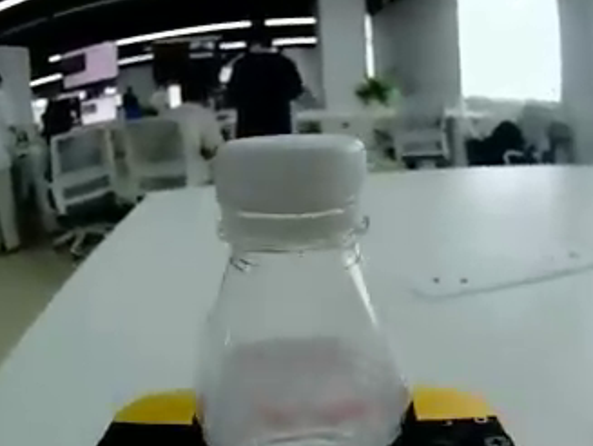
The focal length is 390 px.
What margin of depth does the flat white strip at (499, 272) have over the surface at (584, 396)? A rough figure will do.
Around 21 cm, I think.

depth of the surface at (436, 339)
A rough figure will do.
The surface at (436, 339) sits about 33 cm away.

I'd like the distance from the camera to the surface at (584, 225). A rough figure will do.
The depth is 54 cm.

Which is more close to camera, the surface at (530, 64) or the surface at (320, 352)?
The surface at (320, 352) is closer.

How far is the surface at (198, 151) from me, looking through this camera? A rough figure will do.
It's about 238 cm away.

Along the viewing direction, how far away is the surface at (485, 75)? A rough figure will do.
About 358 cm from the camera.

